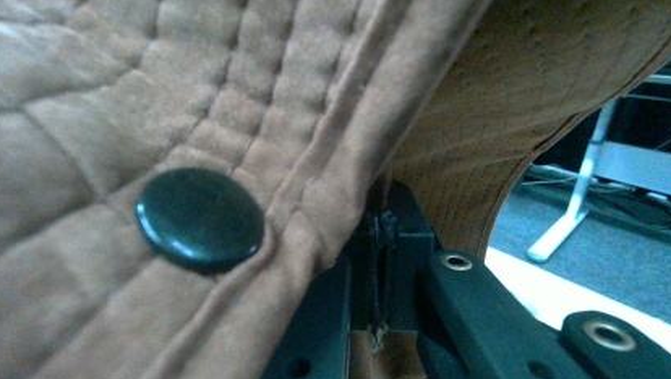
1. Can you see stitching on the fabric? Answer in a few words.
Yes, many stitched lines.
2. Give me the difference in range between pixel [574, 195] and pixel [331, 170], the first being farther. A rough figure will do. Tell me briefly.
1.45 m behind.
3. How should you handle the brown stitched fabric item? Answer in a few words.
Pinch a fold and lift gently.
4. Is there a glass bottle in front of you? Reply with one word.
No
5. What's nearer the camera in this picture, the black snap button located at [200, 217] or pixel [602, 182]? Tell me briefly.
The closer one is the black snap button located at [200, 217].
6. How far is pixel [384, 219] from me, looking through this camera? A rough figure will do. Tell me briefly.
It's 0.08 m away.
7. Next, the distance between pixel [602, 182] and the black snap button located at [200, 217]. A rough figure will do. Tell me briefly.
Around 2.15 m, point to point.
